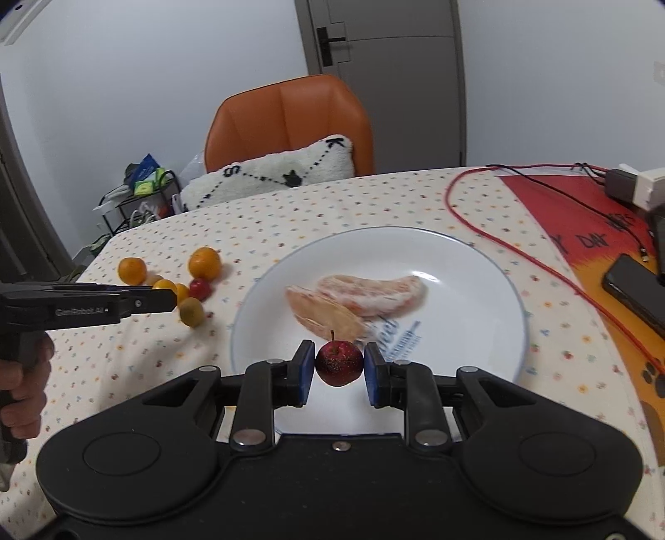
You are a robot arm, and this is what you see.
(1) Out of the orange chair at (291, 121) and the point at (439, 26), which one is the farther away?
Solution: My answer is the point at (439, 26).
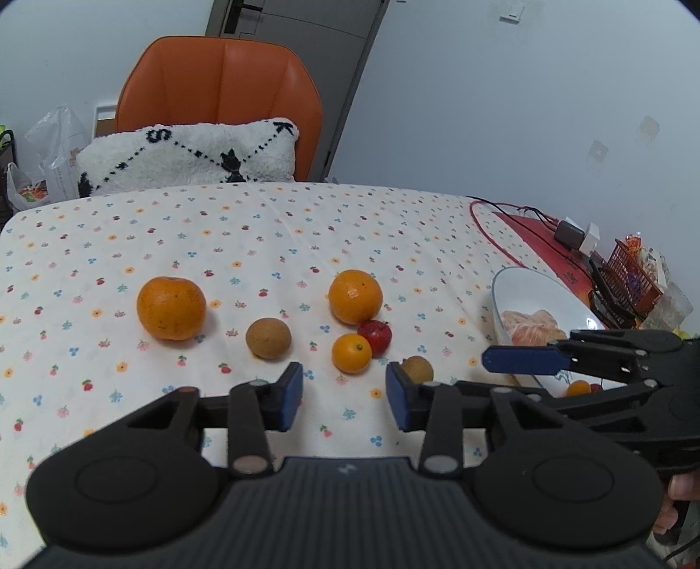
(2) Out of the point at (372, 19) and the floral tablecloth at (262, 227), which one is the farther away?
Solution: My answer is the point at (372, 19).
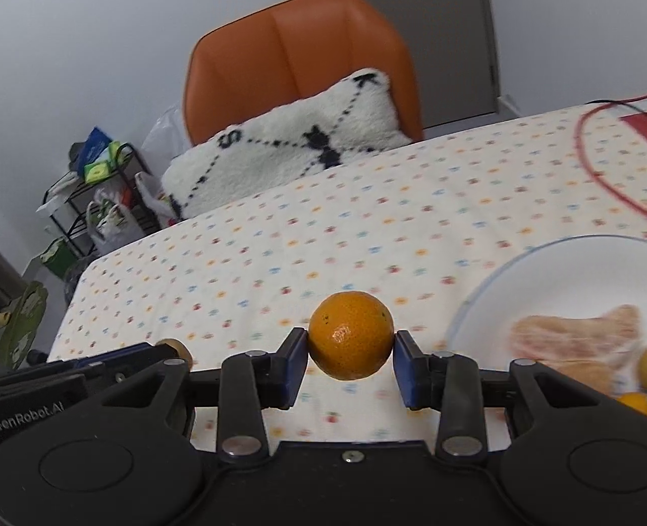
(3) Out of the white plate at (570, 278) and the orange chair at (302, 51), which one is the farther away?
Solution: My answer is the orange chair.
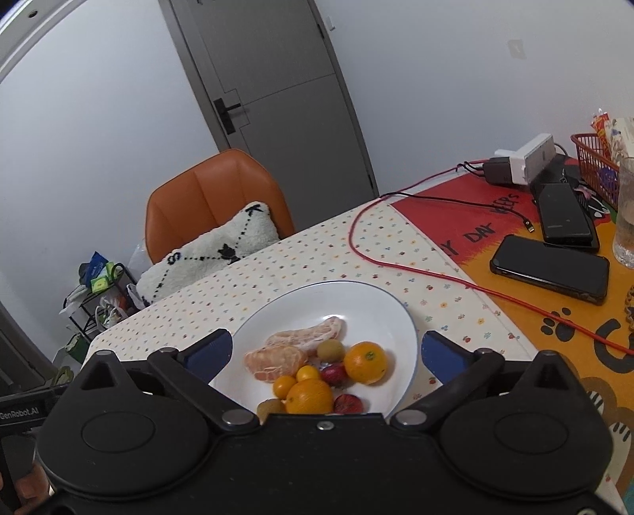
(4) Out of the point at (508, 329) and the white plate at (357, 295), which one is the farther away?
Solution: My answer is the white plate at (357, 295).
